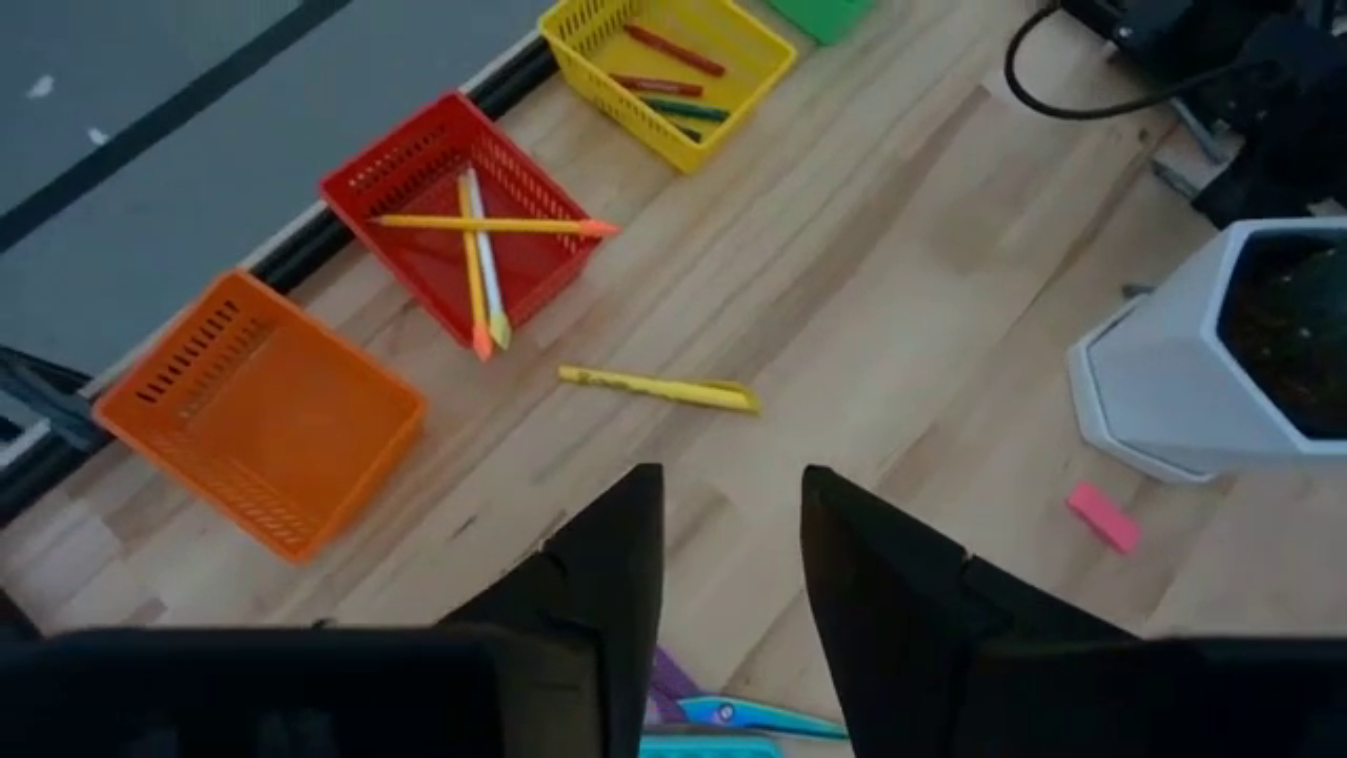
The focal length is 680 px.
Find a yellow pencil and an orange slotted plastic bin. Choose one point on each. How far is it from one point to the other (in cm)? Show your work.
Yellow pencil: pixel (586, 228), depth ~ 41.9 cm
Orange slotted plastic bin: pixel (259, 409), depth ~ 43.7 cm
Offset across the image ~ 24.1 cm
Depth offset = 43.7 - 41.9 = 1.8 cm
Total distance = sqrt(offset across the image**2 + depth offset**2) = sqrt(24.1**2 + 1.8**2) = 24.2 cm
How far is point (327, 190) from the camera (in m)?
0.426
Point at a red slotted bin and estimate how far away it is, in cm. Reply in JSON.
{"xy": [400, 180], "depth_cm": 46.6}
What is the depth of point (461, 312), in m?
0.460
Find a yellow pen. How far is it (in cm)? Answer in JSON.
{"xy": [727, 396], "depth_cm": 45.5}
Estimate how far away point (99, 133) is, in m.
1.377
